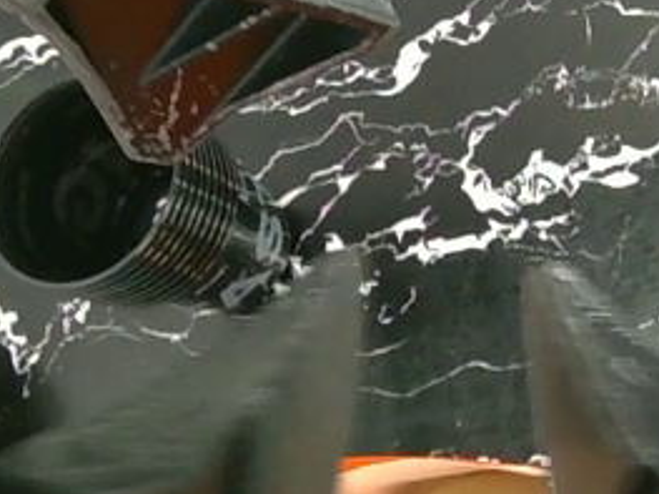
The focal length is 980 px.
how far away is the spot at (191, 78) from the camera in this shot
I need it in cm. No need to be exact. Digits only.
21

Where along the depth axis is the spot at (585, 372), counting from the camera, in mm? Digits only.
96

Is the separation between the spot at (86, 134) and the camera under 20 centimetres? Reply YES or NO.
NO.

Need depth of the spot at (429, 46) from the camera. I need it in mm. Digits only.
506

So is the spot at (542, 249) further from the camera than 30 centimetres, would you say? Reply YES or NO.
YES.

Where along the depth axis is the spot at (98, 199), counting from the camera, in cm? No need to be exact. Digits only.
46

